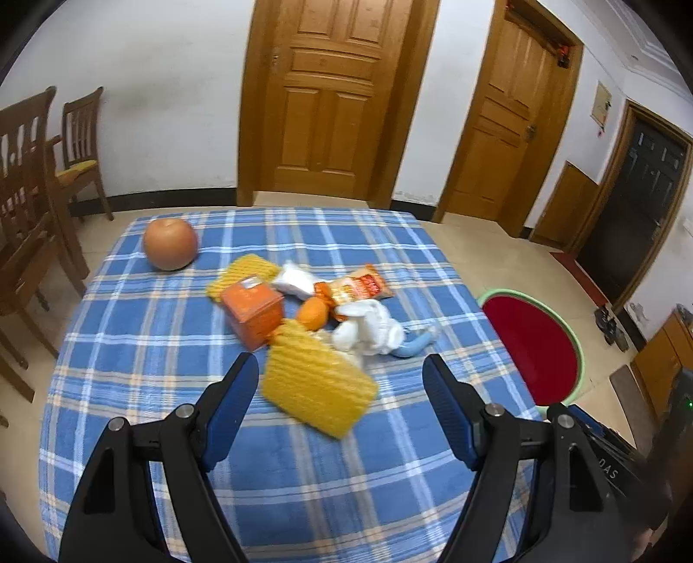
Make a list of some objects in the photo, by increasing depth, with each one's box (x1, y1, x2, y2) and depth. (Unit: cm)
blue plastic object: [201, 355, 259, 472]; 7.3 cm
blue plastic object: [422, 356, 479, 468]; 7.3 cm
yellow sponge: [261, 319, 379, 438]; 16.9 cm
orange box: [221, 276, 284, 352]; 21.4 cm
small orange fruit: [296, 297, 329, 331]; 22.9 cm
orange snack package: [314, 264, 393, 322]; 28.9 cm
yellow sponge: [206, 254, 281, 302]; 30.1 cm

